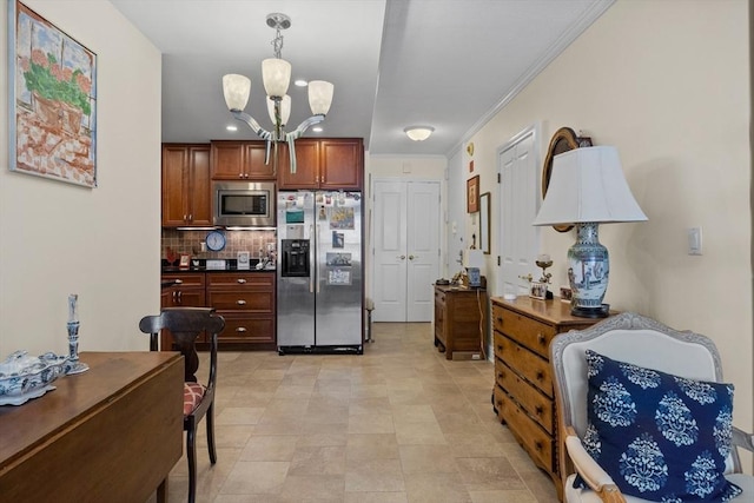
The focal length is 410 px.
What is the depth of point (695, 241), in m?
1.723
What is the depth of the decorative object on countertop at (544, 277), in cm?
266.4
